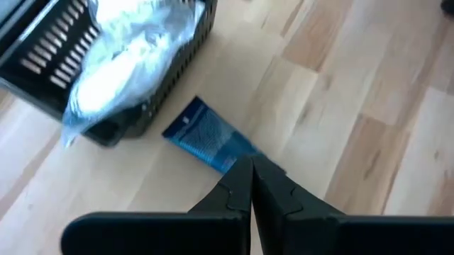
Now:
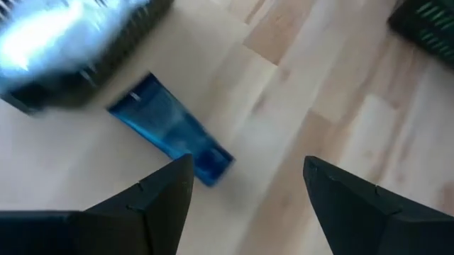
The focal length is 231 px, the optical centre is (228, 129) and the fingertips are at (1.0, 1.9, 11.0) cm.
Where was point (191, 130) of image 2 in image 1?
[240, 147]
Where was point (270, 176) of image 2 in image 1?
[326, 186]
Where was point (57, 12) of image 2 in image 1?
[120, 58]
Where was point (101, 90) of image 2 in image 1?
[155, 118]
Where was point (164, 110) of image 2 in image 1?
[213, 130]
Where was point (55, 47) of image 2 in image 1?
[122, 89]
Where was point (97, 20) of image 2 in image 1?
[152, 60]
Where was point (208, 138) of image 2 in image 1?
[258, 154]
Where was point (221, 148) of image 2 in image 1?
[272, 162]
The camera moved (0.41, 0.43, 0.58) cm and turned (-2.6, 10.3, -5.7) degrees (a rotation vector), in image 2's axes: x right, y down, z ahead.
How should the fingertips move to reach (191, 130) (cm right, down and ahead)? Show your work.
Same point in image 1: (240, 147)
Lens distortion: small
Corrected for the turn = (240, 147) rotated by (2.6, -10.3, 5.7) degrees = (197, 136)
Parallax in x = 197 − 191 = 6 px, too small to triangulate
Estimated depth ≈ 17.2 cm
Right of the camera = (x − centre x) × depth / focal length = (191 − 228) × 17.2 / 231 = -2.8 cm
Down from the camera = (y − centre y) × depth / focal length = (130 − 129) × 17.2 / 231 = 0.1 cm
From the fingertips = (right, down, depth) − fingertips = (-2.8, 0.1, 17.2) − (1.0, 1.9, 11.0) = (-3.8, -1.8, 6.2) cm
Between the fingers? no
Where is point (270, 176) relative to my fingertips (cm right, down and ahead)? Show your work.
Same point in image 1: (326, 186)
Lens distortion: small
Corrected for the turn = (326, 186) rotated by (2.6, -10.3, 5.7) degrees = (274, 179)
Parallax in x = 274 − 270 = 4 px, too small to triangulate
Estimated depth ≈ 19.1 cm
Right of the camera = (x − centre x) × depth / focal length = (270 − 228) × 19.1 / 231 = 3.5 cm
Down from the camera = (y − centre y) × depth / focal length = (176 − 129) × 19.1 / 231 = 3.9 cm
From the fingertips = (right, down, depth) − fingertips = (3.5, 3.9, 19.1) − (1.0, 1.9, 11.0) = (2.5, 2.0, 8.1) cm
Between the fingers? no
